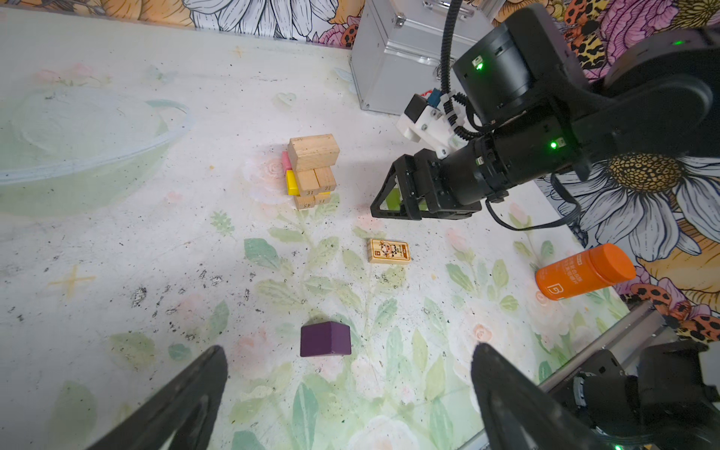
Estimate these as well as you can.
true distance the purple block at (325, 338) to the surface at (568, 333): 15.8 inches
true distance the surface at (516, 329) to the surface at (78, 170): 23.8 inches
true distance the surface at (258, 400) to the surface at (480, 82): 13.3 inches
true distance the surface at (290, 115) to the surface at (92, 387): 15.6 inches
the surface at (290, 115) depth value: 17.5 inches
